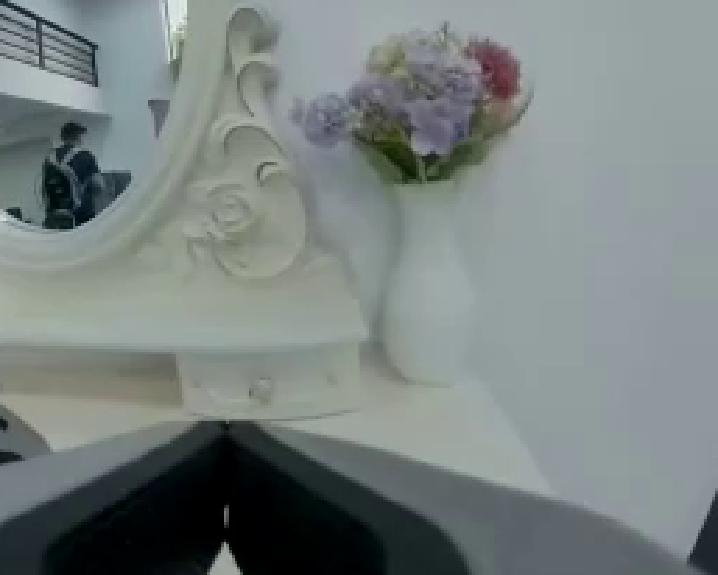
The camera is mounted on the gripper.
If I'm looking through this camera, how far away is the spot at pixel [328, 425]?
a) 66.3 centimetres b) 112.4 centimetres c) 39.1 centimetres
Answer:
c
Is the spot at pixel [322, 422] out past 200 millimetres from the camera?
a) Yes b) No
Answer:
a
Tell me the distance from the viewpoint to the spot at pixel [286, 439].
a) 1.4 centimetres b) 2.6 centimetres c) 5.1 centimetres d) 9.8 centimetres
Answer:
d
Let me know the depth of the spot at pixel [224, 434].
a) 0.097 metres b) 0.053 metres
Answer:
a
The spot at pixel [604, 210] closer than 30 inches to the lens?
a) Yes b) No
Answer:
a
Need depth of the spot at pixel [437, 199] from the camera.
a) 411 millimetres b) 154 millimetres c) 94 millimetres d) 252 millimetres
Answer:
a
